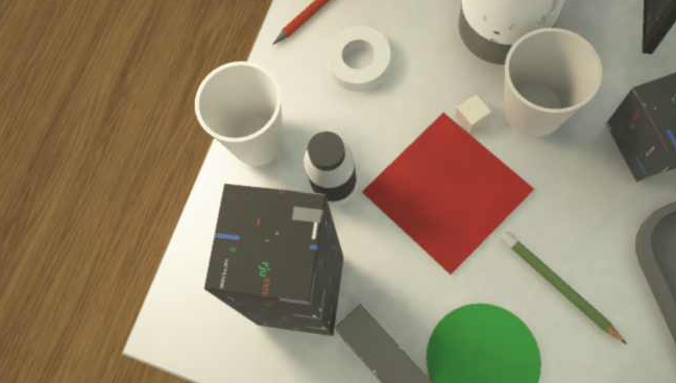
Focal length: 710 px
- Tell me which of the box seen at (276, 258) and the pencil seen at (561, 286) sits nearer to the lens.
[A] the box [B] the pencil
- A
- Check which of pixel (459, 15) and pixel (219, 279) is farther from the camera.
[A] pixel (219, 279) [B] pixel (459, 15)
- B
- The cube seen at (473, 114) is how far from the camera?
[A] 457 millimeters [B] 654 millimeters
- B
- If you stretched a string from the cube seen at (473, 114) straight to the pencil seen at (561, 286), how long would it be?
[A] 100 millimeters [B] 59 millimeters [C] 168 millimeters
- C
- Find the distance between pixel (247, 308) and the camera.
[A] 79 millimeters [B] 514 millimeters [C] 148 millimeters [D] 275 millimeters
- B
